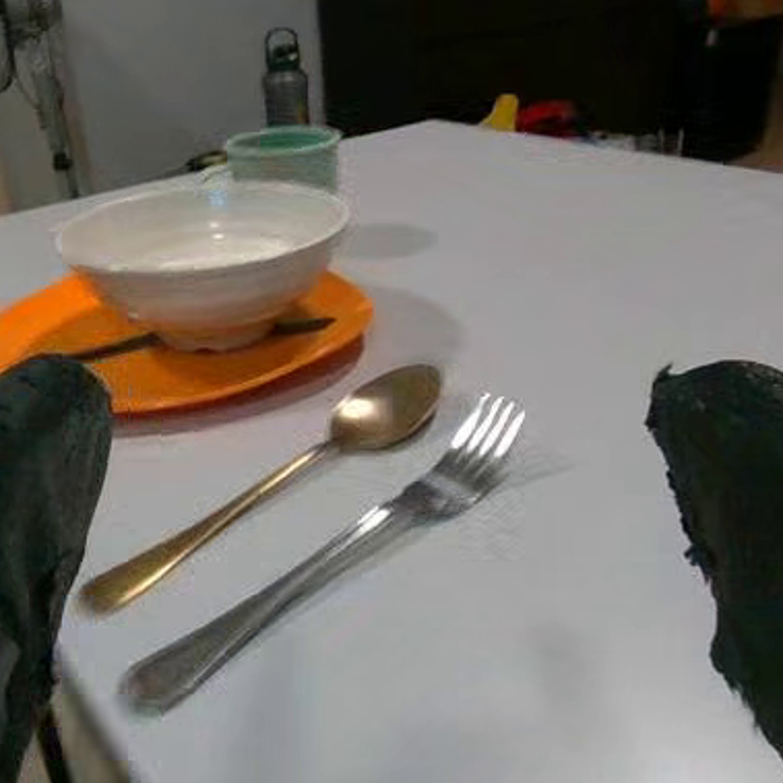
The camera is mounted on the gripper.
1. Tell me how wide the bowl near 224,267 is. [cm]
About 13.1 centimeters.
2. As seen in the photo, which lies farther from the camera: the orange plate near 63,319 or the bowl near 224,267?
My answer is the orange plate.
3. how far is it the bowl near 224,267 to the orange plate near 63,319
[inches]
It comes to 6.3 inches.
